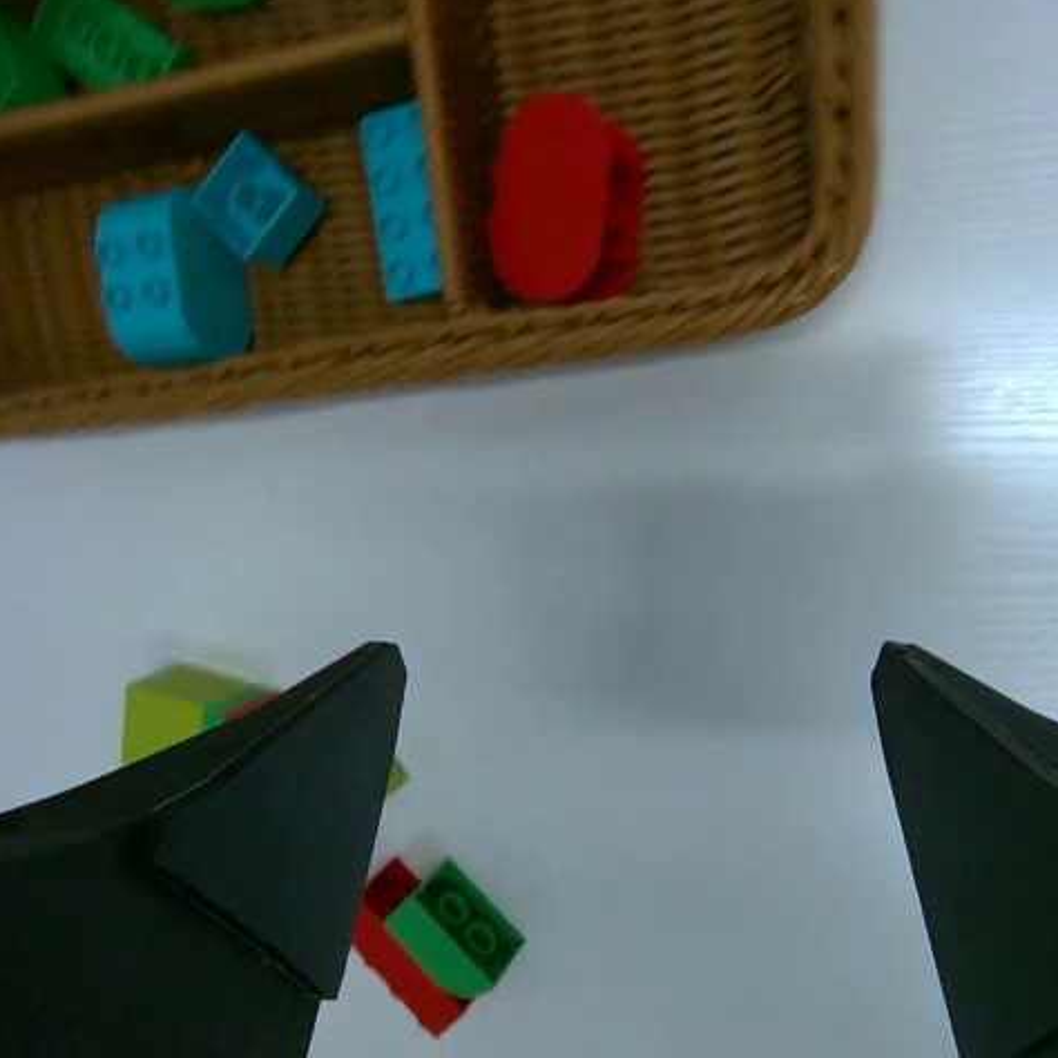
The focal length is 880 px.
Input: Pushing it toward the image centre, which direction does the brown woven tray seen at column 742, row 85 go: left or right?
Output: Left.
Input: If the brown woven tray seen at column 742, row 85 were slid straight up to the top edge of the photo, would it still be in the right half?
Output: Yes.
